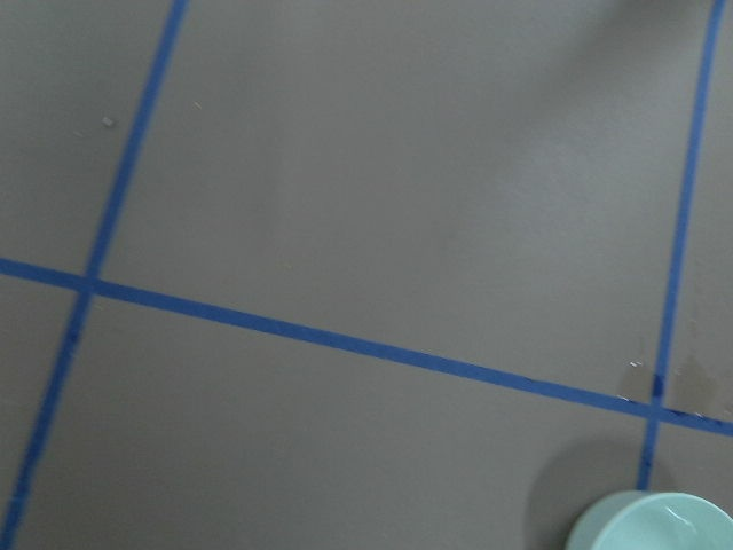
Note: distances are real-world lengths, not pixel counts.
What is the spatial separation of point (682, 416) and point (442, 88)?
0.295 metres

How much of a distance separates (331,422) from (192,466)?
3.62 inches

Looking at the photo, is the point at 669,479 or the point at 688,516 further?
the point at 669,479

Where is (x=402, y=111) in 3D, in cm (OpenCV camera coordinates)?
(2.6, -11.8, 38.0)

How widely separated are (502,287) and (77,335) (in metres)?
0.284

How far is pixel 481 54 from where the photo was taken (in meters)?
0.392

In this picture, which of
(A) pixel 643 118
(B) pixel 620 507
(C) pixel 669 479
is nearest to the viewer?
(B) pixel 620 507

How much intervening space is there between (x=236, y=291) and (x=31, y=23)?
22.6 cm

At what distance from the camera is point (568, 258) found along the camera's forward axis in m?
0.385

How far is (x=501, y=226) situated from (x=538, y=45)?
143 mm

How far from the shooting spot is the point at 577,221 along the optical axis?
0.389 m

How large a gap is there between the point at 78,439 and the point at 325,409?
15.5 cm

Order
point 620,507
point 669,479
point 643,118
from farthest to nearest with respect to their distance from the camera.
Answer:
point 643,118 → point 669,479 → point 620,507

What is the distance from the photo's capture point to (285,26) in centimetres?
37.5

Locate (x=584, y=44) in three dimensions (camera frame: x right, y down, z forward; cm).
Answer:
(16.6, -17.7, 40.4)

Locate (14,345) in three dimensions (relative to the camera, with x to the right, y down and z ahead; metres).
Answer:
(-0.220, 0.043, 0.332)

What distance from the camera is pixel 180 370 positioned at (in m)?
0.343

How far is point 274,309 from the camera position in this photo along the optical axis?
1.165 feet

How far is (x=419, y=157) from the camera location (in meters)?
0.378

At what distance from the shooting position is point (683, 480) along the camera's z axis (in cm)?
38.1

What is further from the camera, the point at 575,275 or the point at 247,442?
the point at 575,275

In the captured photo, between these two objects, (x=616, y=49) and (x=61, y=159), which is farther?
(x=616, y=49)

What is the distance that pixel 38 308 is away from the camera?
0.336 metres
